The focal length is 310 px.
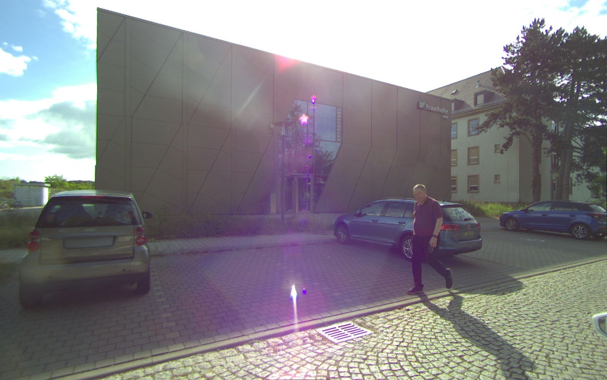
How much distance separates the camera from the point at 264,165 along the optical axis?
64.4 feet

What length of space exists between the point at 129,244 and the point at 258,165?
14.9 m

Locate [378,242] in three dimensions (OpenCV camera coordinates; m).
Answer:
(1.99, 1.31, 8.47)

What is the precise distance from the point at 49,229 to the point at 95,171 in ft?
42.3

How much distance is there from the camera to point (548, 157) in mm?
38942

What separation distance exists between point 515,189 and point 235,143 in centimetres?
3226

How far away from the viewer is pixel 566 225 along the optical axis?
12736mm

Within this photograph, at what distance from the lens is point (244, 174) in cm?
1901

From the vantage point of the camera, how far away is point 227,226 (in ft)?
36.2

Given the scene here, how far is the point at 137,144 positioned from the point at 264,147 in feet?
23.2

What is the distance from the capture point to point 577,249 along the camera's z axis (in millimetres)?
9685

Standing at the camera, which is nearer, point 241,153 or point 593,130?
point 241,153

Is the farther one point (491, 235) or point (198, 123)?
point (198, 123)

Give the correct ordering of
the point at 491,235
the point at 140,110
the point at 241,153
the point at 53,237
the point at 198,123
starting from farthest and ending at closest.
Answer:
the point at 241,153, the point at 198,123, the point at 140,110, the point at 491,235, the point at 53,237

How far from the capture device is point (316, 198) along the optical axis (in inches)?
852

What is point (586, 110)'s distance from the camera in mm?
26240

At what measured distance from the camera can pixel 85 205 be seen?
4.46 metres

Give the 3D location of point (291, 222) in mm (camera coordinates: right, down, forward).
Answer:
(-618, 1209, 12880)

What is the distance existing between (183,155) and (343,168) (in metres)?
10.9

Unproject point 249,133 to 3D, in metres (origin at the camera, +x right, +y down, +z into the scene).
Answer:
(-3.45, -3.46, 19.19)

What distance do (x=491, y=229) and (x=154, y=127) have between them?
17.3 metres

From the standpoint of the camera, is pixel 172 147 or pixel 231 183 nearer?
pixel 172 147

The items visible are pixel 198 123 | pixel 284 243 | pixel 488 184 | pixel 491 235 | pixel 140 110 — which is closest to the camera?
pixel 284 243
